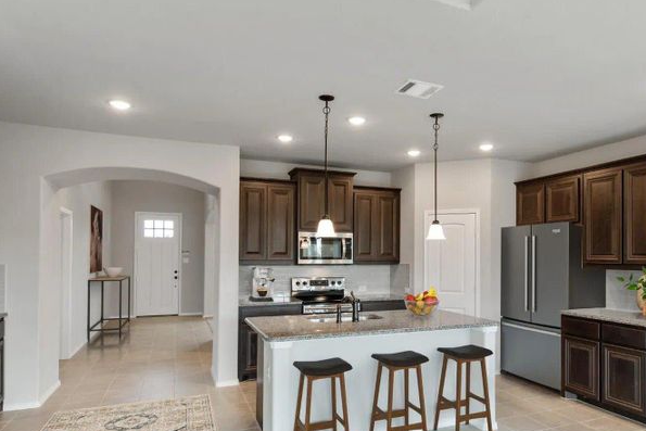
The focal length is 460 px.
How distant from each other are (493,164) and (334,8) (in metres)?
3.85

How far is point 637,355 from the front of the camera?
11.8ft

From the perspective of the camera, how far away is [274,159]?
19.4 ft

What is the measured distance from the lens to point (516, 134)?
14.8ft

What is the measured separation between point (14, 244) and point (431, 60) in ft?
13.2

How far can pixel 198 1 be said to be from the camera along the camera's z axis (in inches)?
91.3

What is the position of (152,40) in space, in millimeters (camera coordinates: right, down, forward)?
(-943, -970, 2762)

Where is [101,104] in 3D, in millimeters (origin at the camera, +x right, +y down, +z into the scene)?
(-1755, -870, 3938)

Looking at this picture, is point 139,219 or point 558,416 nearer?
point 558,416

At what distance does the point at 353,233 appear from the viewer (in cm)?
603

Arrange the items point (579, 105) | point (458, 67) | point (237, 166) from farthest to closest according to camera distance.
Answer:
point (237, 166), point (579, 105), point (458, 67)

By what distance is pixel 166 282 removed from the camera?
10101 millimetres

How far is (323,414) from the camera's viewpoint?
3442 mm

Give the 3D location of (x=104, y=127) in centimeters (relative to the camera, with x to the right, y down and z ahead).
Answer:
(-204, -81, 462)

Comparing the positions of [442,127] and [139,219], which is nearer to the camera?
[442,127]

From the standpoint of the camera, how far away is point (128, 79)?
339 cm

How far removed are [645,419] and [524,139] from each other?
2.83 m

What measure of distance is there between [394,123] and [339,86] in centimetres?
103

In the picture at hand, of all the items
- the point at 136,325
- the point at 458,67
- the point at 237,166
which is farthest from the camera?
the point at 136,325

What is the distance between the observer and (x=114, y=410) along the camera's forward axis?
166 inches

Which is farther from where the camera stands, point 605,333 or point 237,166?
point 237,166

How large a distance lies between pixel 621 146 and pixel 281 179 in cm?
386

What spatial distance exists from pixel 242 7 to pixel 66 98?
214cm
